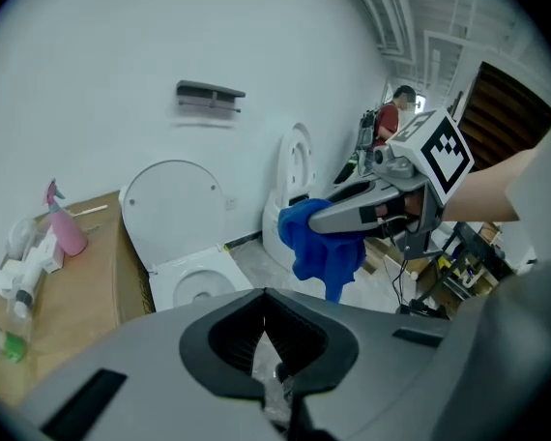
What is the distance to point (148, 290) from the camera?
1.385ft

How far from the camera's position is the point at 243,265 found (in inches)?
44.02

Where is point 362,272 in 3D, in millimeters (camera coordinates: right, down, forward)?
(861, 515, 1308)

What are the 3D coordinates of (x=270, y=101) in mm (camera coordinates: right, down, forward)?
(-20, -702, 705)

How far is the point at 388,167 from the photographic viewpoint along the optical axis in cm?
13.8

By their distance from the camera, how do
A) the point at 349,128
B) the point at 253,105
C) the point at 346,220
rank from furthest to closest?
the point at 349,128, the point at 253,105, the point at 346,220

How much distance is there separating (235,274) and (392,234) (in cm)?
57.4

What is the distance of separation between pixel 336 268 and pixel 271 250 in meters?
1.06

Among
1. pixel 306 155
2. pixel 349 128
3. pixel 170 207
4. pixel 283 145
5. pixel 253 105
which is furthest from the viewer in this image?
pixel 349 128

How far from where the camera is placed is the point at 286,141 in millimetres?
834

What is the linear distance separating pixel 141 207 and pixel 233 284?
438 mm

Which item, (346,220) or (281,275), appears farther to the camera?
(281,275)

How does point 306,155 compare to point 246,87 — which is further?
point 306,155

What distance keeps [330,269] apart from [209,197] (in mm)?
476

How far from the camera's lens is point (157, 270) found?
0.46 metres

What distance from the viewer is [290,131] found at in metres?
0.83

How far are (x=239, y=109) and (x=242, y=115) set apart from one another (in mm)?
97

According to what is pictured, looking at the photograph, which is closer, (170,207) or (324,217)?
(324,217)

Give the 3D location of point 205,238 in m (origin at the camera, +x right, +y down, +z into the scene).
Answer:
(-0.301, 0.079, 0.583)

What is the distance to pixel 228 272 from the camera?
1.914 feet

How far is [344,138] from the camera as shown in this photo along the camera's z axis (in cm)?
151.6

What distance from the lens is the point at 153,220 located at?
0.39 metres

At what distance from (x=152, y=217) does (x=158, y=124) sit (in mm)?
398
